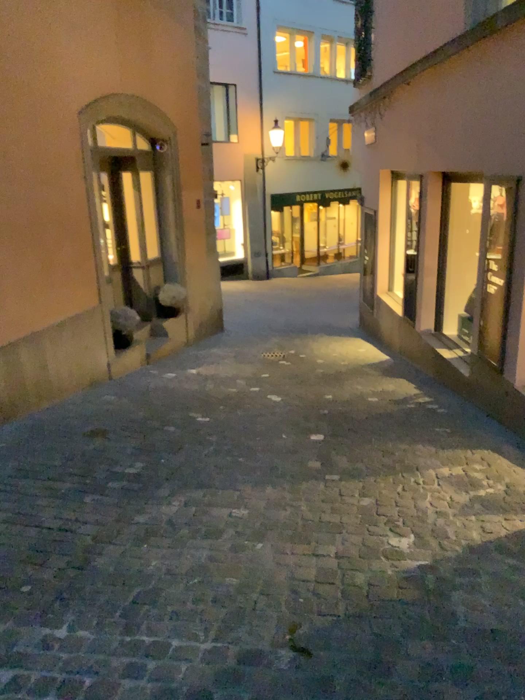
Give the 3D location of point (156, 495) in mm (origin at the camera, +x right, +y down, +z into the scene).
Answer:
(-599, 867, 3307)

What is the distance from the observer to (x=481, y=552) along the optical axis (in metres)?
2.56

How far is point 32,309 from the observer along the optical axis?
4887mm

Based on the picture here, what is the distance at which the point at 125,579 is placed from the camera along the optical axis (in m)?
2.44

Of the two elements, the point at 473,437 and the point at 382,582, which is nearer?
the point at 382,582

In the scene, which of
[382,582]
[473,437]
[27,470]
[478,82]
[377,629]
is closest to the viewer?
[377,629]

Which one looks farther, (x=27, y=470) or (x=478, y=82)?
(x=478, y=82)

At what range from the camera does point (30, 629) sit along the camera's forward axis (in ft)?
7.01

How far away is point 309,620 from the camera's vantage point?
2113 mm

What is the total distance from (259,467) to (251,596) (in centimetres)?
142

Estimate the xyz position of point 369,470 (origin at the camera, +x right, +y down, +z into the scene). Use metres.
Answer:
(0.66, 0.79, 3.58)

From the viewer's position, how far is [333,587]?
7.61 ft

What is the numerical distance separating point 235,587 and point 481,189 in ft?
11.8

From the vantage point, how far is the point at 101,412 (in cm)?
493

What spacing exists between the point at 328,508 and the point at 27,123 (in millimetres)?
3854

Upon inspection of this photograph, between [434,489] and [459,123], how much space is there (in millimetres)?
3157

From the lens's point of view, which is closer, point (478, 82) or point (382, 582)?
point (382, 582)

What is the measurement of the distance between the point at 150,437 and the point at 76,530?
1.43 m

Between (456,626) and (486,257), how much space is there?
10.6ft

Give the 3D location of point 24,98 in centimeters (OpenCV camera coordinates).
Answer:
(-190, -195, 466)

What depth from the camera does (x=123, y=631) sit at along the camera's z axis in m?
2.09

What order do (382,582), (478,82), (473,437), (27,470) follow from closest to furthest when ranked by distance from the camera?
(382,582)
(27,470)
(473,437)
(478,82)

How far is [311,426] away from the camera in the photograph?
14.8ft
